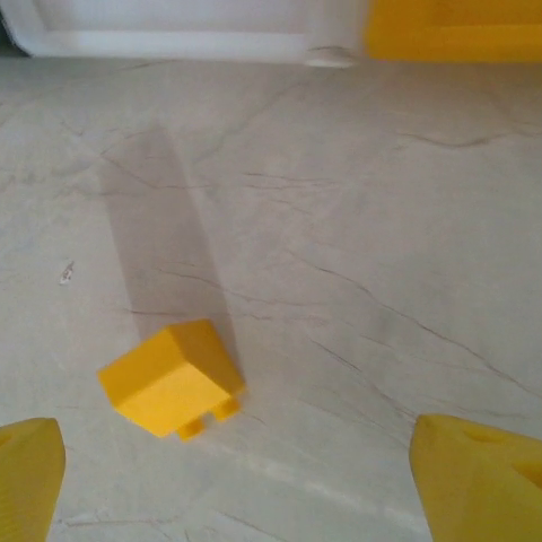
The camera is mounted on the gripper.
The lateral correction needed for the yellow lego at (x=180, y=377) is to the left.
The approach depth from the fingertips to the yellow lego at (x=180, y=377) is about 4.0cm.
